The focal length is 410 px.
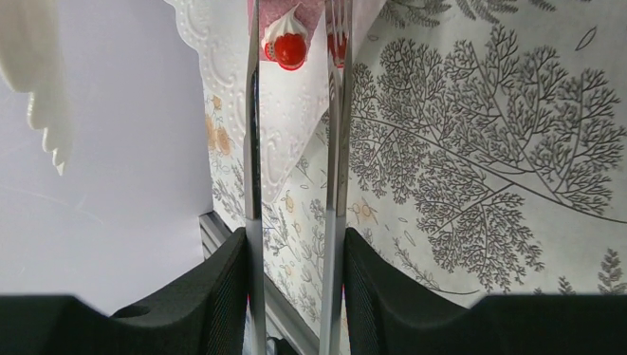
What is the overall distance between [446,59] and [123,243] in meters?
0.446

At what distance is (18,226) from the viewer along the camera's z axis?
1.330 feet

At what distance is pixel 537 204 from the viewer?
0.147 meters

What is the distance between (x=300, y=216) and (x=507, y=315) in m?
0.267

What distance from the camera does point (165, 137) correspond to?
0.455 meters

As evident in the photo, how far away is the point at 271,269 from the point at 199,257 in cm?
22.8

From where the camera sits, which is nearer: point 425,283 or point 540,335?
point 540,335

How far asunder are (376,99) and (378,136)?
0.062ft

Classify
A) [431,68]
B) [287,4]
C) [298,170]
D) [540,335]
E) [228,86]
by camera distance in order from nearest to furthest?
[540,335]
[287,4]
[431,68]
[298,170]
[228,86]

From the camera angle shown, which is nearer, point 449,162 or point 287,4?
point 287,4

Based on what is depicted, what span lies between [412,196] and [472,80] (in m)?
0.064

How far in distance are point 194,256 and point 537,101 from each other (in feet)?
1.659

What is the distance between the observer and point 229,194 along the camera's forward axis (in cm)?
41.7

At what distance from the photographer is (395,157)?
0.202 m

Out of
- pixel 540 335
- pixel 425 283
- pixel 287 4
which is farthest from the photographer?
pixel 425 283

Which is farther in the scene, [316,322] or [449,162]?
[316,322]

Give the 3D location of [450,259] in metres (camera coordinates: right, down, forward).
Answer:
(0.063, 0.038, 0.189)

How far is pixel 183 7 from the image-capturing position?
13.33 inches

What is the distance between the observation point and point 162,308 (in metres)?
0.073

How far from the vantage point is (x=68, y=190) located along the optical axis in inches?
16.49

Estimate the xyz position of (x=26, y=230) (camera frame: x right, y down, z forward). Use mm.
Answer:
(-298, 55, 411)

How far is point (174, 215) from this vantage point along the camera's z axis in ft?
1.669

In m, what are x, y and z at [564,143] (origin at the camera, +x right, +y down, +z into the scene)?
(0.082, -0.011, 0.134)
